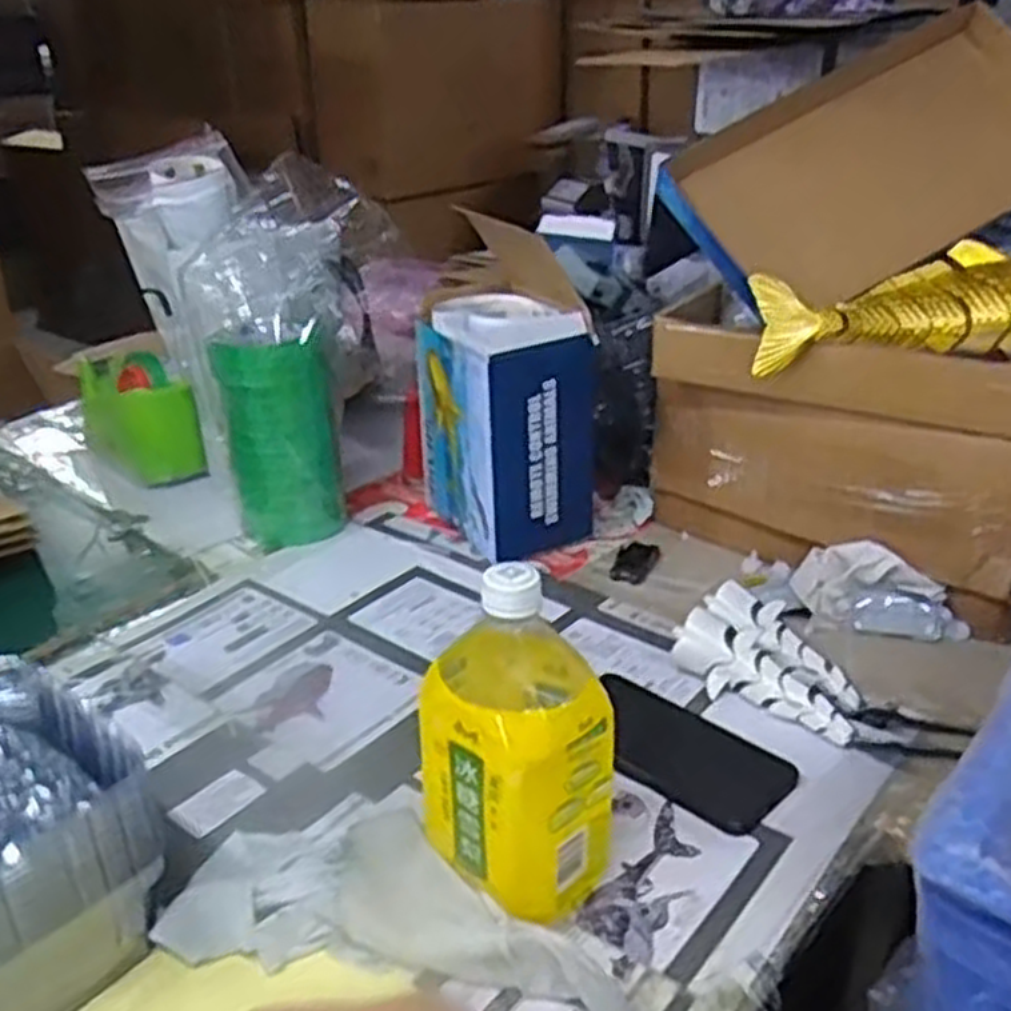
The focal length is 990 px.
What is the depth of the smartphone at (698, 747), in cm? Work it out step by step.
Opposite edges: (600, 680), (797, 784)
Real size across the line of sight: about 15.3 cm
Size in the image = sqrt((797 - 600)^2 + (784 - 680)^2) = 223 px
Distance = focal length * real size / size in the image = 990 * 15.3 / 223 = 67.9 cm
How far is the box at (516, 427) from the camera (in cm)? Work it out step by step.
Opposite edges: (505, 294), (505, 561)
Real size across the line of sight: about 25.7 cm
Size in the image = 561 - 294 = 267 px
Distance = focal length * real size / size in the image = 990 * 25.7 / 267 = 95.3 cm
